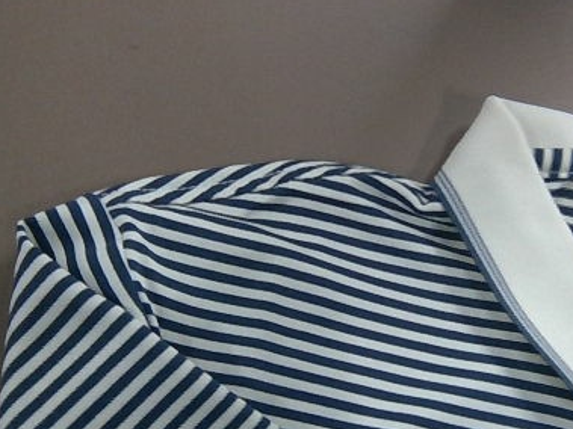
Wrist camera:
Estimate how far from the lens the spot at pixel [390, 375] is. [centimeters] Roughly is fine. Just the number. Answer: 22
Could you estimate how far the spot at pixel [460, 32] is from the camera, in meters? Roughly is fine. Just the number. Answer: 0.28
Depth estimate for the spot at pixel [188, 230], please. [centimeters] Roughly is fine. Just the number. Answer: 23
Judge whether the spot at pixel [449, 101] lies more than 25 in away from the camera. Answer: Nope
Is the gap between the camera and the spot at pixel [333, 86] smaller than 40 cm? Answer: Yep
